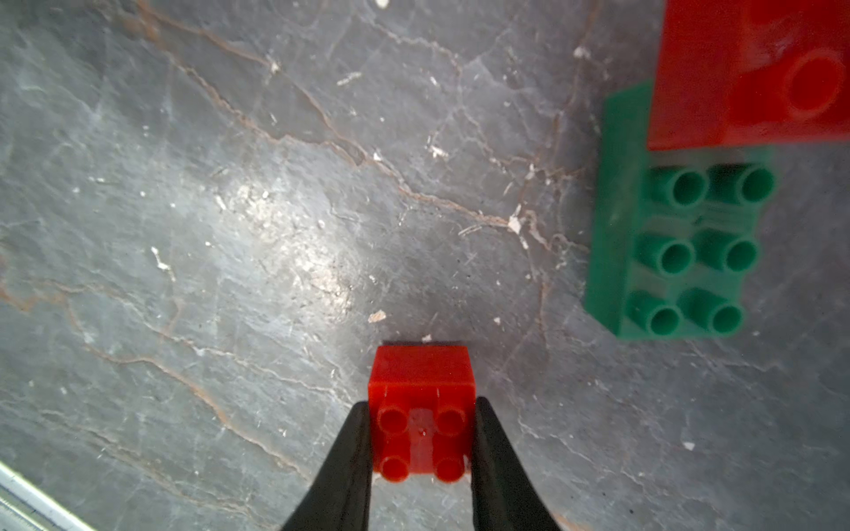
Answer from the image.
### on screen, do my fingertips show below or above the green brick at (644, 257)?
Below.

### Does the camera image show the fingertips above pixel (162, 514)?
Yes.

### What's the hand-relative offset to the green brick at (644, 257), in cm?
Right 5.9 cm, up 5.3 cm and forward 0.8 cm.

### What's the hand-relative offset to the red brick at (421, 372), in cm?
Right 0.0 cm, up 1.8 cm and forward 0.4 cm.

